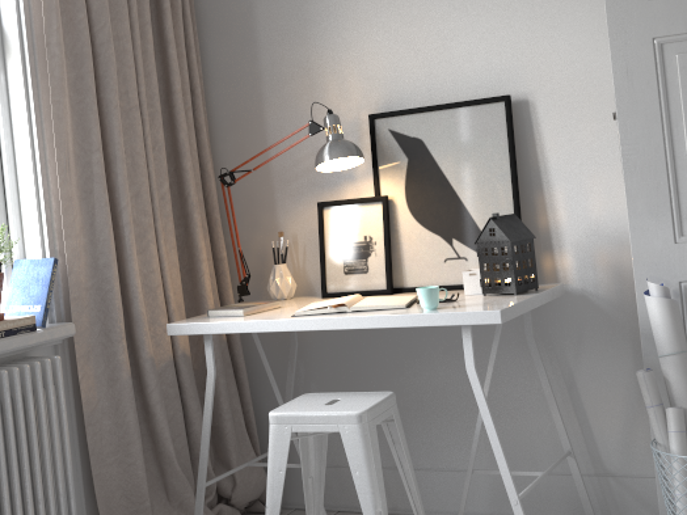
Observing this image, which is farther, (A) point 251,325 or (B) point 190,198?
(B) point 190,198

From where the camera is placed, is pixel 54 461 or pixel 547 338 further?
pixel 547 338

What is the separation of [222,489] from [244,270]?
77 cm

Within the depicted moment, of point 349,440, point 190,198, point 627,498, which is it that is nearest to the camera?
point 349,440

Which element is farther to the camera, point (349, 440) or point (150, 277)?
point (150, 277)

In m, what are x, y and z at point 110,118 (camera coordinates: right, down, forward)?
(-0.75, -0.45, 3.70)

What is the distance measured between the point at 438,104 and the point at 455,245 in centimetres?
48

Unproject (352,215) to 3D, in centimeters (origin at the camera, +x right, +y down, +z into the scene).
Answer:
(3, -14, 401)

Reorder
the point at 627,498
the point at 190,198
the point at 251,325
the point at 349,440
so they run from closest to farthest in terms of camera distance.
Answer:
the point at 349,440 → the point at 251,325 → the point at 627,498 → the point at 190,198

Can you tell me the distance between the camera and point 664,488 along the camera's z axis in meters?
3.33

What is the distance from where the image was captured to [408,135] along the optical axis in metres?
3.94

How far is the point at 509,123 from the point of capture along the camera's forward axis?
378cm

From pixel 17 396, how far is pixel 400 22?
1.79 meters

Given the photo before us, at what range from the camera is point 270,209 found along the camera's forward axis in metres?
4.25

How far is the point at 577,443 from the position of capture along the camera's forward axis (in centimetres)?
386

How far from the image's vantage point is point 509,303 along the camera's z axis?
3357 mm

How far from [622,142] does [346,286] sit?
3.39ft

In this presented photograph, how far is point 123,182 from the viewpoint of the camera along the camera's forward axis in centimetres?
372

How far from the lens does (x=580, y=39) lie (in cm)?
372

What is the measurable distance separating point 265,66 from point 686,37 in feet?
4.81

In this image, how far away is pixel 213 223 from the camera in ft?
13.9

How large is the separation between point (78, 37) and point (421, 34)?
3.78ft

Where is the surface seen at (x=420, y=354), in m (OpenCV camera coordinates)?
(0.26, 0.33, 4.06)
